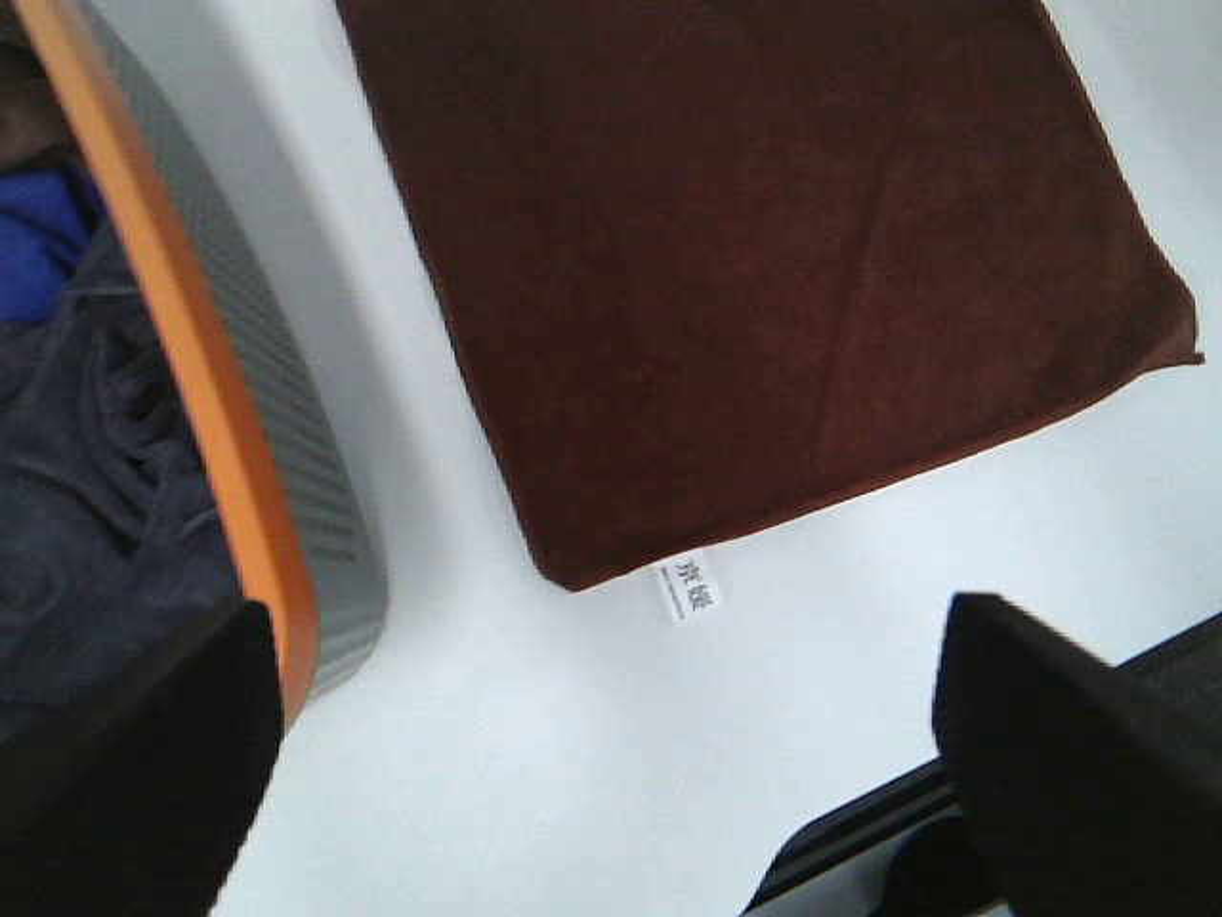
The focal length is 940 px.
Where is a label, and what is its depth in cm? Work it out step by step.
Position in the image: (684, 581)
Endpoints: (677, 556), (699, 613)
Size in pixels = √((699 - 677)² + (613 - 556)²) = 61 px
Physical size ≈ 2.8 cm
Depth = focal length × physical size / size in pixels = 940 × 2.8 / 61 = 43.1 cm
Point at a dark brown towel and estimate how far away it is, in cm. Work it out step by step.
Position in the image: (770, 258)
Endpoints: (443, 301), (1078, 82)
Size in pixels = √((1078 - 443)² + (301 - 82)²) = 672 px
Physical size ≈ 34.1 cm
Depth = focal length × physical size / size in pixels = 940 × 34.1 / 672 = 47.7 cm
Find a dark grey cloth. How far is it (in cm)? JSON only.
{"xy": [111, 539], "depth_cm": 36.7}
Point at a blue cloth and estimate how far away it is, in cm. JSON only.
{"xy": [52, 205], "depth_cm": 40.8}
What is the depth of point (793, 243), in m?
0.468
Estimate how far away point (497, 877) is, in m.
0.419
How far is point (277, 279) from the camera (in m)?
0.462
